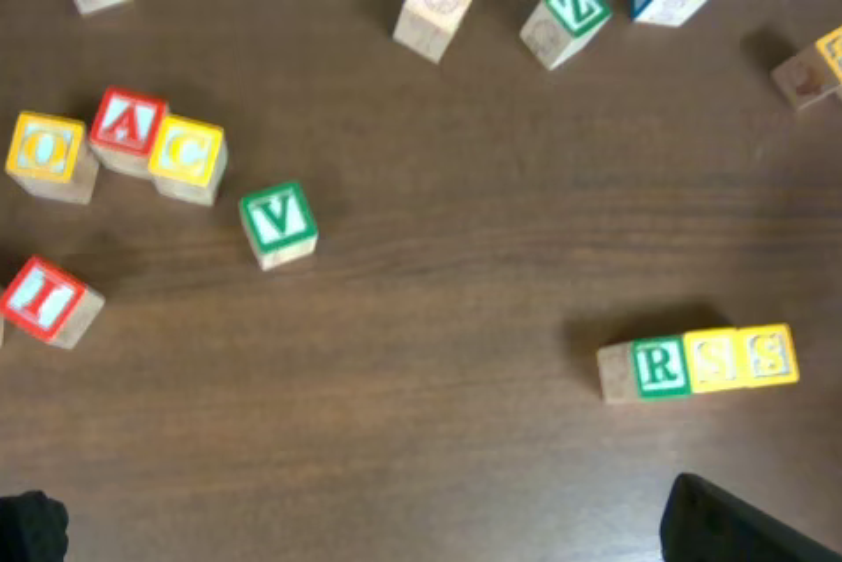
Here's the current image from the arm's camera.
### Along the gripper's pointing direction, would the green-topped cube at (277, 219) lie beyond a 300 mm advance? Return a boolean.
False

### Sighting down the gripper, is the green-topped cube at (277, 219) within 20 mm of that line? Return a boolean.
False

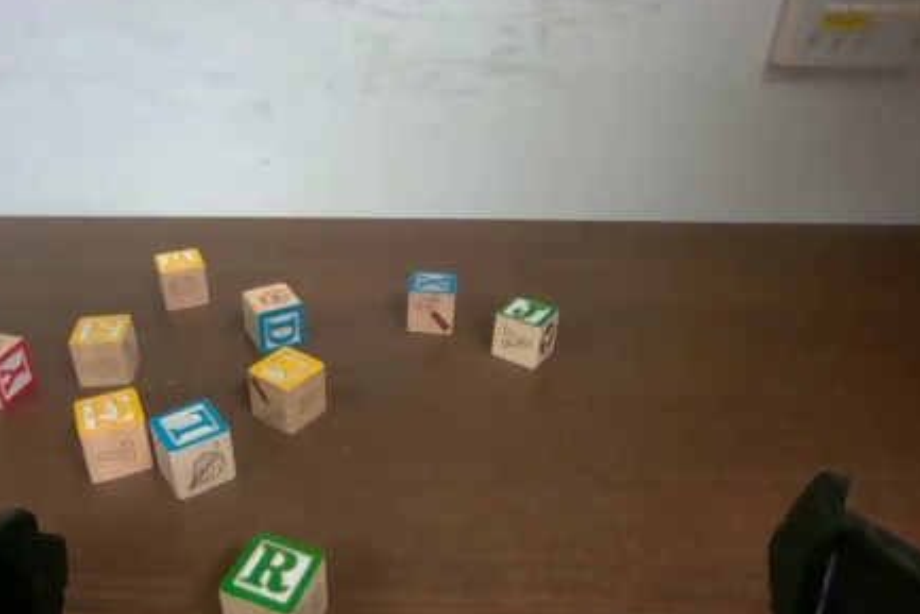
### Along the gripper's pointing direction, would the green-topped cube at (273, 591) lie beyond a 230 mm advance? Return a boolean.
False

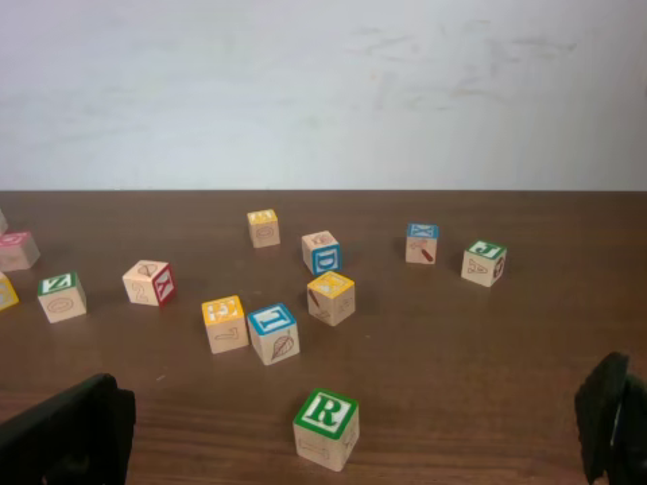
### Along the gripper's pointing direction, would the green-topped cube at (326, 425) lie beyond a 240 mm advance? Return a boolean.
False

